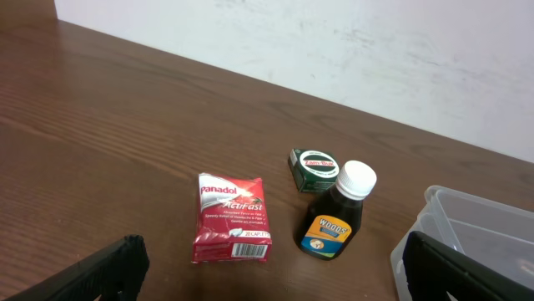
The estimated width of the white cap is 30 mm.
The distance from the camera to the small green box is 359 mm.
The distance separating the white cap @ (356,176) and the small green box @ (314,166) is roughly 136 mm.
